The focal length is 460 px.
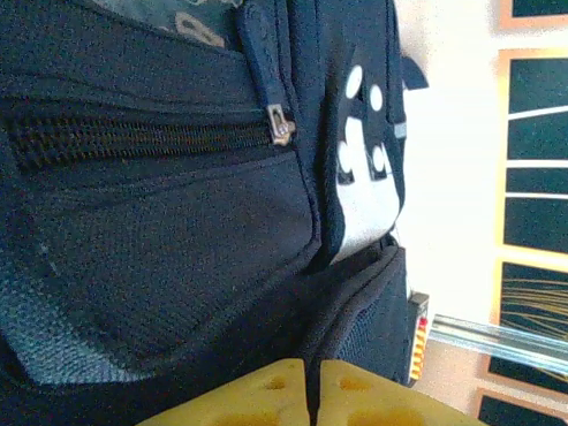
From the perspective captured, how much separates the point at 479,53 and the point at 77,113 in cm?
46.3

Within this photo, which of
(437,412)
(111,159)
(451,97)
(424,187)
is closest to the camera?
(437,412)

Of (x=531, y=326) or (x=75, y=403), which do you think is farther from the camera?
(x=531, y=326)

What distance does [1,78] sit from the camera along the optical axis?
72mm

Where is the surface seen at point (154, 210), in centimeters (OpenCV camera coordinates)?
(-2.7, -0.1, 9.7)

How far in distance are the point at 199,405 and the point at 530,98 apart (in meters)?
0.50

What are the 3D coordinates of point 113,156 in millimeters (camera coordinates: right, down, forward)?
(-34, -11, 91)

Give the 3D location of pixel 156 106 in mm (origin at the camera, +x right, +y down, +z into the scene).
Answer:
(-28, -24, 103)

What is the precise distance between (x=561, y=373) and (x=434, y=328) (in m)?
0.23

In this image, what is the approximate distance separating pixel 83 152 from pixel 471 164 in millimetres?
559

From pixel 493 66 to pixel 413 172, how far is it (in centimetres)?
18.9

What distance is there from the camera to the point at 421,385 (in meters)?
0.84

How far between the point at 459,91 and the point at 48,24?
48.9 centimetres

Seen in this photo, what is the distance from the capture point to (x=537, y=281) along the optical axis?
68.8 centimetres

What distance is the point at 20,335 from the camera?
0.07 meters

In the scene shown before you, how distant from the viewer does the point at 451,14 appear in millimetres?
438

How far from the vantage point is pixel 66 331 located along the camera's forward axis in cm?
7.4

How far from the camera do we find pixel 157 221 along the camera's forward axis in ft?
0.32

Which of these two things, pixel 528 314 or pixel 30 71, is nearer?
pixel 30 71

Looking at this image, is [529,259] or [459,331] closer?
[529,259]

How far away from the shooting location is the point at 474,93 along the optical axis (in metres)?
0.49

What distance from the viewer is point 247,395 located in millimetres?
75

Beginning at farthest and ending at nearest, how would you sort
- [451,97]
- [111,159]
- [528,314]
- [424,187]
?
[528,314] → [424,187] → [451,97] → [111,159]
